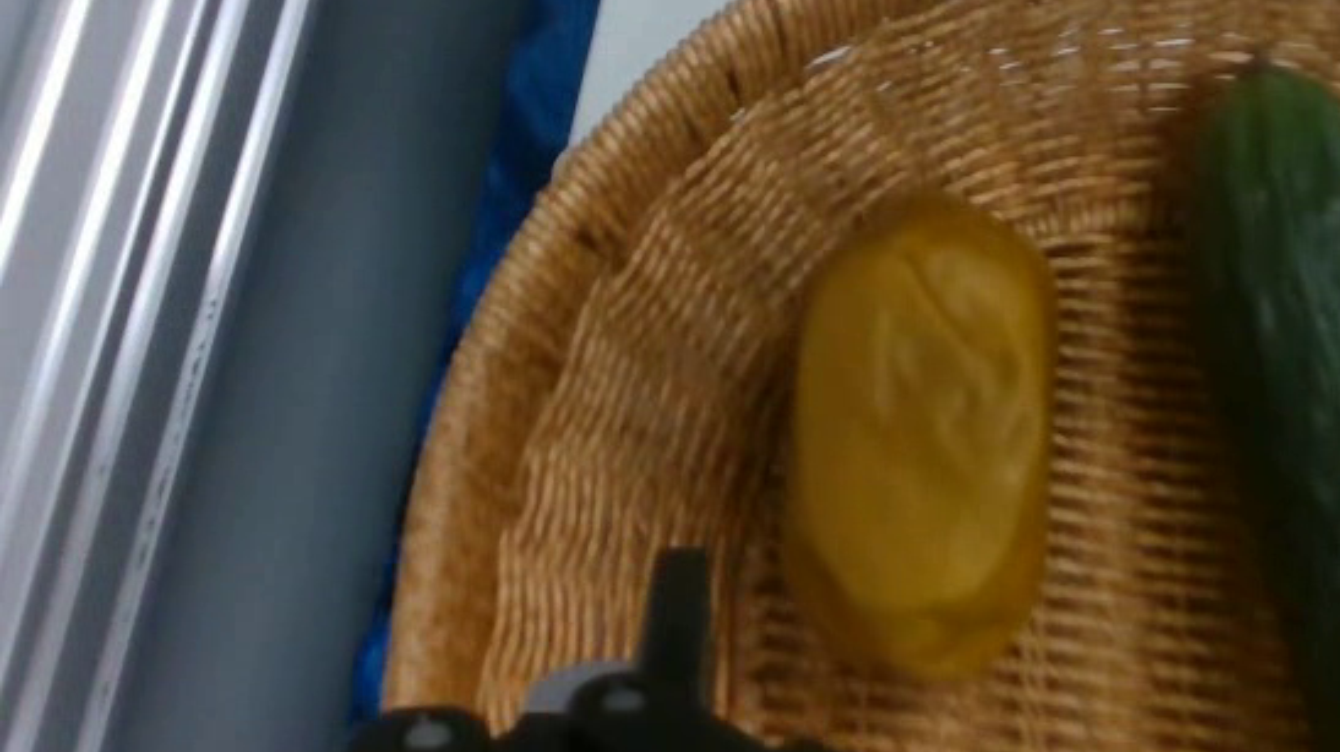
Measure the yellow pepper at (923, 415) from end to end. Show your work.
Actual span ≈ 8.9 cm
Edge pixels: (903, 672), (941, 199)
Apparent span = sqrt((941 - 903)^2 + (672 - 199)^2) = 475 px
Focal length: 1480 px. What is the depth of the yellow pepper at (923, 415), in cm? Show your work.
Depth = focal length * actual span / apparent span = 1480 * 8.9 / 475 = 27.7 cm
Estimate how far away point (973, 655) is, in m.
0.268
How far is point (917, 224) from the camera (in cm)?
27.7
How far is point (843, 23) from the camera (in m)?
0.282
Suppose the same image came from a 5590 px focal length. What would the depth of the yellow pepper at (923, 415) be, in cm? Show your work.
Depth = focal length * actual span / apparent span = 5590 * 8.9 / 475 = 104.7 cm
